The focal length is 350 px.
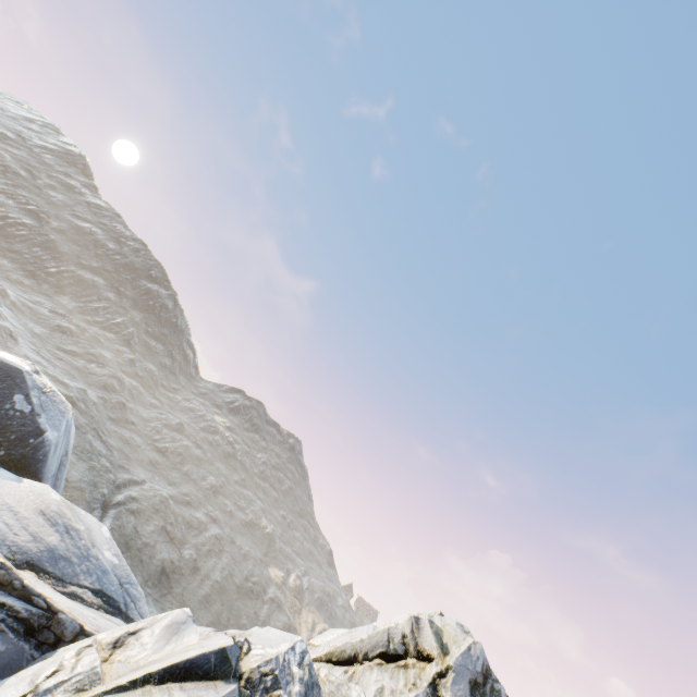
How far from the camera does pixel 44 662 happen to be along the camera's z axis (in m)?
5.90

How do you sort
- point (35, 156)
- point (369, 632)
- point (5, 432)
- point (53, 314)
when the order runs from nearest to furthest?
point (369, 632) → point (5, 432) → point (53, 314) → point (35, 156)

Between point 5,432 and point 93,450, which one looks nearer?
point 5,432

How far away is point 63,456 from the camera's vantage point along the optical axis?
17703mm

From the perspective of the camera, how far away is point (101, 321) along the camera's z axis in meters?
67.4

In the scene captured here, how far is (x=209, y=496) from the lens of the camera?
5172 centimetres

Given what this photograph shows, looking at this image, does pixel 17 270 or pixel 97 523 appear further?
pixel 17 270

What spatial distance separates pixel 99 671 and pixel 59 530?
320 inches

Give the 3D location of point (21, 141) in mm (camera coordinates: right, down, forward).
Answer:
(-72190, -45765, 76875)

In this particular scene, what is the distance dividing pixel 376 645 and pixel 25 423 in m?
15.6

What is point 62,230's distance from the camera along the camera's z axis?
70438 millimetres

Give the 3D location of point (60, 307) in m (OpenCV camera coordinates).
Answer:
(-49.31, -6.99, 59.66)

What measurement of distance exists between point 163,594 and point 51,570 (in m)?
23.2

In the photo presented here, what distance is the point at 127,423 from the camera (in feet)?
157

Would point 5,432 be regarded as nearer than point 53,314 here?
Yes

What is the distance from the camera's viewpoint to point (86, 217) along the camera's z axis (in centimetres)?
7956

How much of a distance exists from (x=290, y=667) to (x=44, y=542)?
355 inches

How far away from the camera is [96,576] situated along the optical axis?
11.6 meters

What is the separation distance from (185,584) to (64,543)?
1010 inches

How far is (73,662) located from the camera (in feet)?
19.2

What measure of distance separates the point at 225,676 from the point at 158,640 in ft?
6.19

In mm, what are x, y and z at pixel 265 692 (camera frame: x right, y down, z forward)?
(-1409, 5812, 5895)

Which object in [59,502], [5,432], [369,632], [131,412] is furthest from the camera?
[131,412]
